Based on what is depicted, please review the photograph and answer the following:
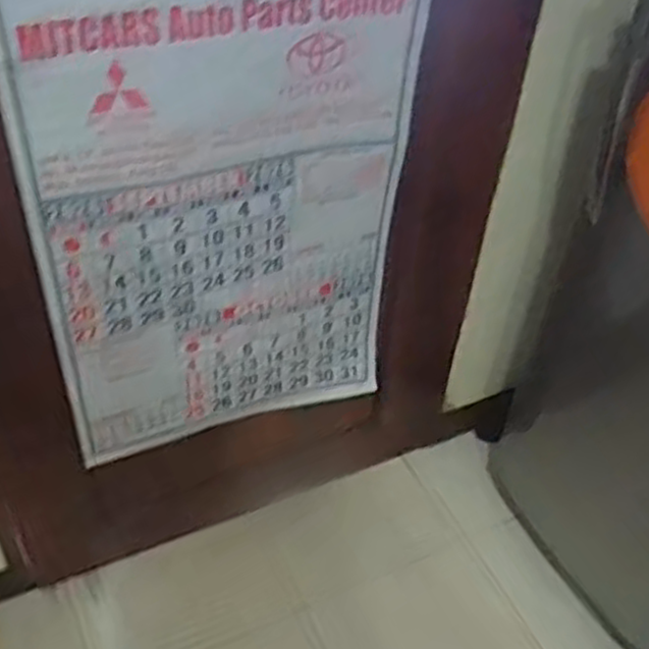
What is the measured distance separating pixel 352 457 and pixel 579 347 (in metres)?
0.512

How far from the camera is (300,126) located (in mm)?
1092

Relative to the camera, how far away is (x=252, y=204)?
3.735ft

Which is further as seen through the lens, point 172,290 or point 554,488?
point 554,488

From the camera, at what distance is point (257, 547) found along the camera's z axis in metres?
1.538

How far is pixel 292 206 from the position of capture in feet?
3.834

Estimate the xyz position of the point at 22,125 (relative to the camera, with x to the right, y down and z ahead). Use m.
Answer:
(-0.350, -0.230, 0.923)

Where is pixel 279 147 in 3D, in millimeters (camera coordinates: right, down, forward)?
(-62, -244, 1099)

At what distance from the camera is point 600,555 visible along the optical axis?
1.515 meters

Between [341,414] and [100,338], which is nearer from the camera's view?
[100,338]

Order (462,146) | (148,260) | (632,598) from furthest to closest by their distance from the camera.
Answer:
(632,598) > (462,146) > (148,260)

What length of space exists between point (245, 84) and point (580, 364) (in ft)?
2.742

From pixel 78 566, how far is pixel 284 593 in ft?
1.299

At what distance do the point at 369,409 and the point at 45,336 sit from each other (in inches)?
26.66

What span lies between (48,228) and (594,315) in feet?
3.046

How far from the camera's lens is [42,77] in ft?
2.951

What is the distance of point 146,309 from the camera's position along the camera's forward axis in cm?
117.1

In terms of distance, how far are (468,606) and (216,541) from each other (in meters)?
0.506

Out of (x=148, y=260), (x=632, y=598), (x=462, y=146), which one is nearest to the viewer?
(x=148, y=260)

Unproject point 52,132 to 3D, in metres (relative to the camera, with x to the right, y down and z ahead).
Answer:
(-0.324, -0.227, 0.946)

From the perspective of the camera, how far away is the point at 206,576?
1525 mm

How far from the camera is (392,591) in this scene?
150.0 centimetres

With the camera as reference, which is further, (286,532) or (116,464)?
(286,532)
